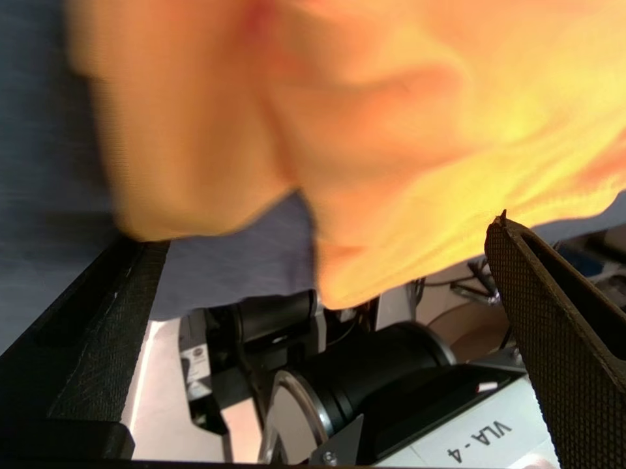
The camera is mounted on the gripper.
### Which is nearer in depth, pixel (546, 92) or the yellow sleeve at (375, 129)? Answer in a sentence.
Between pixel (546, 92) and the yellow sleeve at (375, 129), the lens is nearest to the yellow sleeve at (375, 129).

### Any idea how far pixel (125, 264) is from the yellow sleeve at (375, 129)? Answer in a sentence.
A straight line from pixel (125, 264) to the yellow sleeve at (375, 129) would be 0.066 metres long.

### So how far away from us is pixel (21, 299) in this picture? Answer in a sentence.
Pixel (21, 299) has a depth from the camera of 0.105 metres.

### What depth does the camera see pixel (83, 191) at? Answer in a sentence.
Pixel (83, 191) appears at a camera distance of 0.093 metres.

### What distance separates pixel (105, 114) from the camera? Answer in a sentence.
Seen from the camera, pixel (105, 114) lies at a depth of 0.083 metres.

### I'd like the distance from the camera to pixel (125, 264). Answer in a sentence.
In camera coordinates, pixel (125, 264) has a depth of 0.096 metres.

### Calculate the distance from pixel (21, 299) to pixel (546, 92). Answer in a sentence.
Measured in 3D, the distance from pixel (21, 299) to pixel (546, 92) is 0.165 metres.

